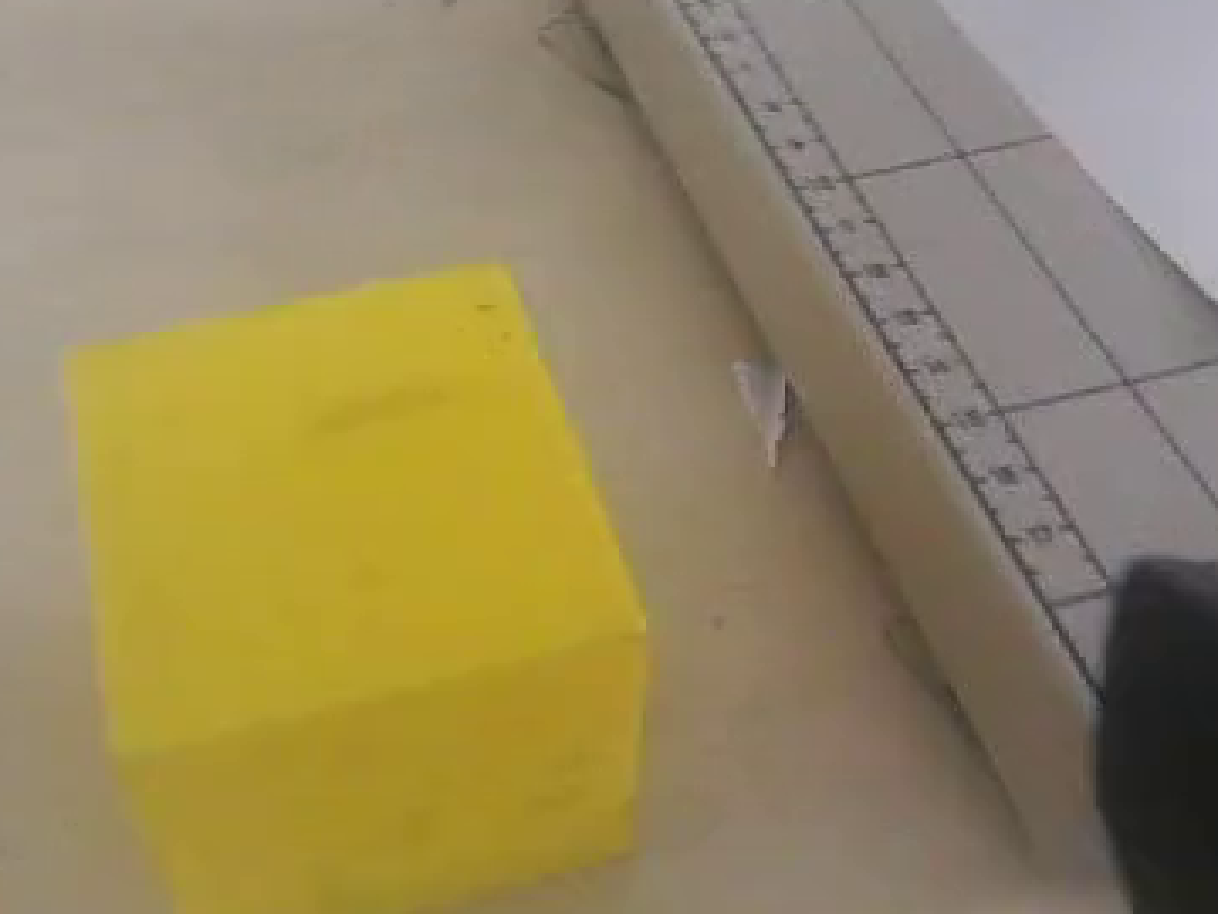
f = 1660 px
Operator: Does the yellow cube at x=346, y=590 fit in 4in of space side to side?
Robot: yep
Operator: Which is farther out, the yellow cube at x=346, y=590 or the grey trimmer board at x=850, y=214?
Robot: I'd go with the grey trimmer board.
